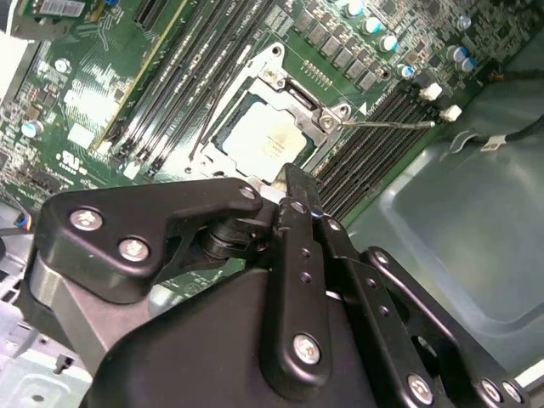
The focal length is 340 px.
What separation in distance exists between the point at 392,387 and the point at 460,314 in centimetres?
10.7

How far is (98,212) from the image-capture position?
0.240 feet

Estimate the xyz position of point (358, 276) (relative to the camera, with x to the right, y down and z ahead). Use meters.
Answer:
(0.024, 0.021, 0.094)

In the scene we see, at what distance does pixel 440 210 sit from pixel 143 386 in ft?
0.624

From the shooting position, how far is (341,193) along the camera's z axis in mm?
243

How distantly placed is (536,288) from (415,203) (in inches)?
3.68

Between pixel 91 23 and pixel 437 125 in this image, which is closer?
pixel 91 23

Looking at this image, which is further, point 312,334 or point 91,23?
point 91,23

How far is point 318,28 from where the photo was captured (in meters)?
0.190

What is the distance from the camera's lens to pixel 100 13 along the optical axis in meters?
0.182

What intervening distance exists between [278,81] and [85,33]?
0.371 feet

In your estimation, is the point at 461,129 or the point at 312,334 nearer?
the point at 312,334

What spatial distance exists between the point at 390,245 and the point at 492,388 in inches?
5.36

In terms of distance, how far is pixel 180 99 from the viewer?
206 mm

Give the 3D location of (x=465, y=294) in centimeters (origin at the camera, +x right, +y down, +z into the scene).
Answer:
(9.0, 4.3, 15.5)

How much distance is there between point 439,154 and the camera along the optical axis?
226 mm

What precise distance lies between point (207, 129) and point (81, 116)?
0.079m

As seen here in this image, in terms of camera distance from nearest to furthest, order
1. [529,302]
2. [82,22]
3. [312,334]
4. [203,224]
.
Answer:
[312,334] < [203,224] < [529,302] < [82,22]

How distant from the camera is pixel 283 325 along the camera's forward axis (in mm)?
66

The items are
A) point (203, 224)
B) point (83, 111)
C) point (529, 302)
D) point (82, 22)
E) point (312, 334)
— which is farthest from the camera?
point (83, 111)

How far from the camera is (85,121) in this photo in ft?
0.690

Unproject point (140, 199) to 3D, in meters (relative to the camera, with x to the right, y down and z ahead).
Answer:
(-0.033, -0.001, 0.084)

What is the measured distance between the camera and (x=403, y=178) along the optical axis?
9.44 inches
